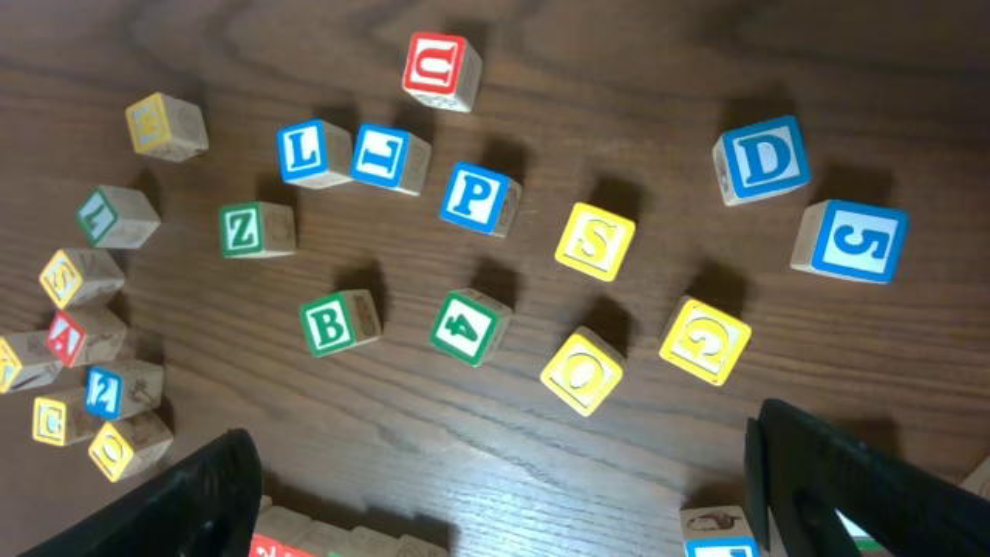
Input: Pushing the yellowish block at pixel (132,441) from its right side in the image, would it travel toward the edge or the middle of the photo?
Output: The edge.
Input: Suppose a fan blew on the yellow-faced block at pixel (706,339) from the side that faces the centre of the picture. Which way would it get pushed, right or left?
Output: Right.
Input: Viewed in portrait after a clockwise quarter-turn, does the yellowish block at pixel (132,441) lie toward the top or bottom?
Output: Top.
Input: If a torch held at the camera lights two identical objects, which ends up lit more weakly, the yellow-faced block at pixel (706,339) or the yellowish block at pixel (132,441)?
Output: The yellowish block.
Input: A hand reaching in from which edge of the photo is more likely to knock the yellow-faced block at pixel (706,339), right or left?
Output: Right.
